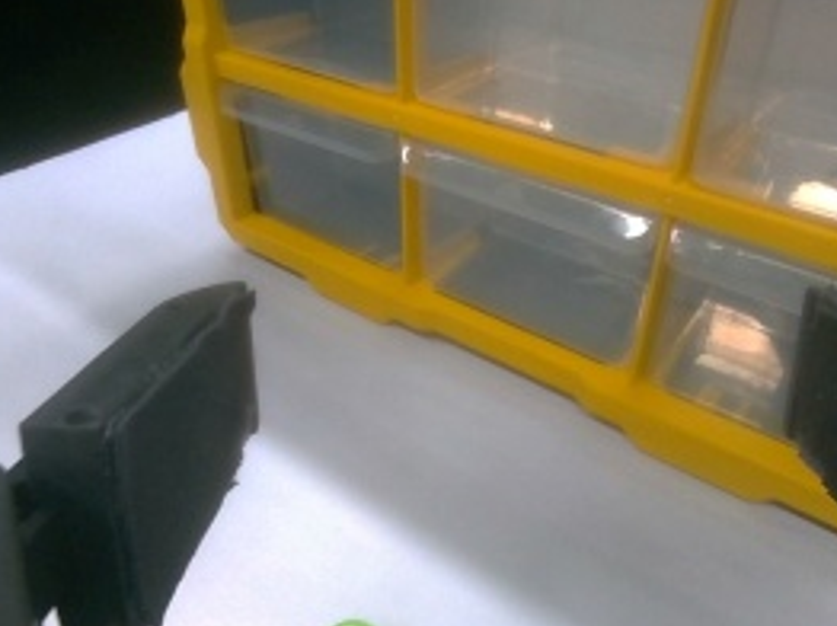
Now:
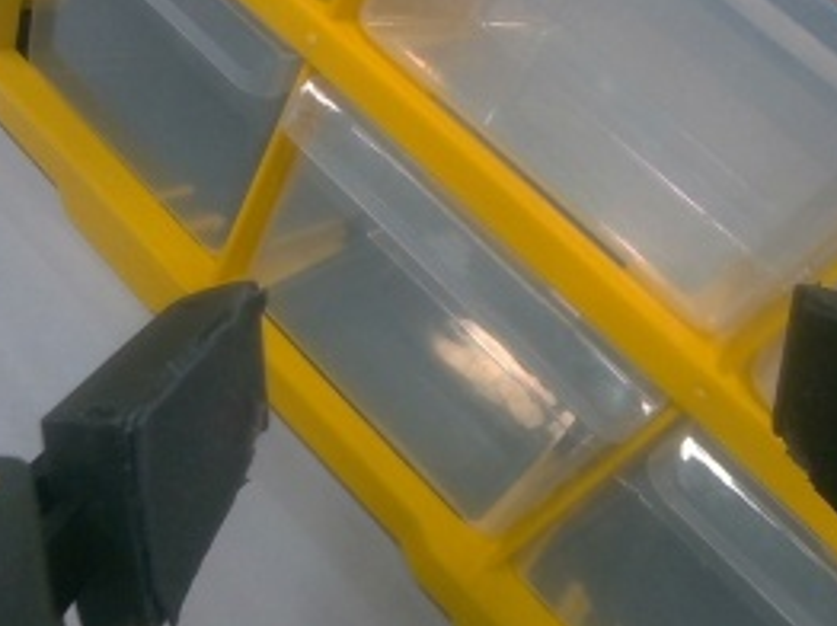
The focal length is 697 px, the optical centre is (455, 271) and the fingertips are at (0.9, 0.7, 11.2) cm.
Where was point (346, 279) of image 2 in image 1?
[491, 259]
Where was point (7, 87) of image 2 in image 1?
[261, 232]
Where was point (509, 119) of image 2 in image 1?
[516, 108]
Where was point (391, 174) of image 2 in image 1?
[464, 169]
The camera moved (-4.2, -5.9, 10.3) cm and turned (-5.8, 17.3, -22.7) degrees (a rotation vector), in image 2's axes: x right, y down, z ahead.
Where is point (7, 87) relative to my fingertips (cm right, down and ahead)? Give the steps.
Same point in image 1: (261, 232)
Lens distortion: small
Without the rotation = (261, 232) rotated by (5.8, -17.3, 22.7) degrees = (57, 22)
Parallax in y = 22 − 87 = -65 px
Pixels from centre = 22 − 271 = -249 px
Depth = (focal length × move down − pixels from centre × move ahead) ÷ parallax = (697 × (-5.9) − (-249) × 10.3) ÷ (-65) = (-4112.3 − (-2564.7)) ÷ (-65) = -1547.6 ÷ (-65) = 23.8 cm
Right of the camera ≈ -15.5 cm
Down from the camera ≈ -6.3 cm
Offset = (right, down, depth) − fingertips = (-15.5, -6.3, 23.8) − (0.9, 0.7, 11.2) = (-16.4, -7.0, 12.6) cm
If I closed now, would that point be between the fingertips? no
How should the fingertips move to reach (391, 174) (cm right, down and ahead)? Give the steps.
Same point in image 1: (464, 169)
Lens distortion: small
Without the rotation = (464, 169) rotated by (5.8, -17.3, 22.7) degrees = (308, 62)
Parallax in y = 62 − 174 = -112 px
Pixels from centre = 62 − 271 = -209 px
Depth = (focal length × move down − pixels from centre × move ahead) ÷ parallax = (697 × (-5.9) − (-209) × 10.3) ÷ (-112) = (-4112.3 − (-2152.7)) ÷ (-112) = -1959.6 ÷ (-112) = 17.5 cm
Right of the camera = (x − centre x) × depth ÷ focal length = (391 − 455) × 17.5 ÷ 697 = -1.6 cm
Down from the camera = (y − centre y) × depth ÷ focal length = (174 − 271) × 17.5 ÷ 697 = -2.4 cm
Offset = (right, down, depth) − fingertips = (-1.6, -2.4, 17.5) − (0.9, 0.7, 11.2) = (-2.5, -3.1, 6.3) cm
If I closed now, would that point be between the fingertips? no
